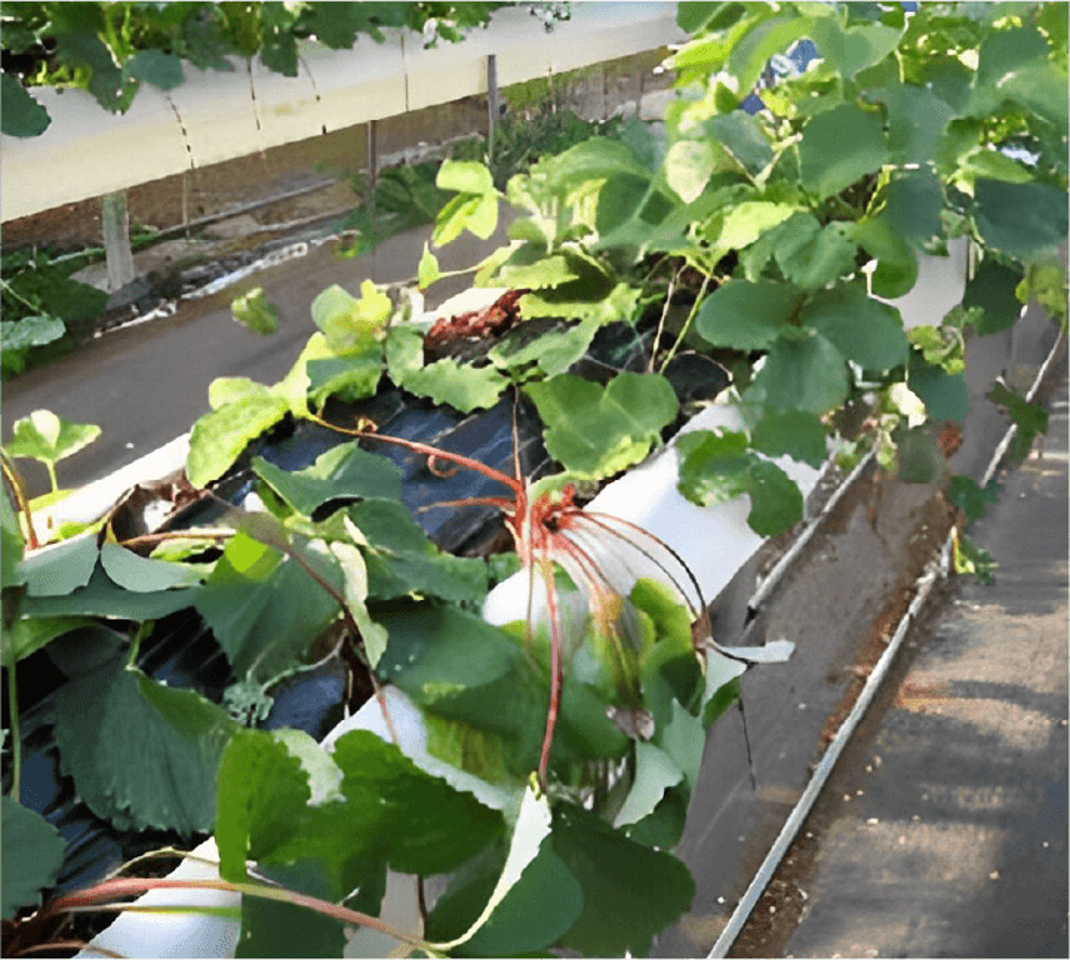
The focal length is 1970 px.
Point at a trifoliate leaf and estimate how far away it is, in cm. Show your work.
Location: (141, 748)
Edge pixels: (67, 691), (214, 806)
Size in pixels = √((214 − 67)² + (806 − 691)²) = 187 px
Actual size ≈ 9.7 cm
Distance = focal length × actual size / size in pixels = 1970 × 9.7 / 187 = 102.2 cm
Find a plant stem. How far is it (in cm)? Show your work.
Location: (14, 731)
Edge pixels: (12, 658), (17, 802)
Size in pixels = √((17 − 12)² + (802 − 658)²) = 144 px
Actual size ≈ 7.4 cm
Distance = focal length × actual size / size in pixels = 1970 × 7.4 / 144 = 101.2 cm
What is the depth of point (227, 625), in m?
1.080
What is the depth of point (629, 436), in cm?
134.0
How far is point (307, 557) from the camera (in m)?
1.090
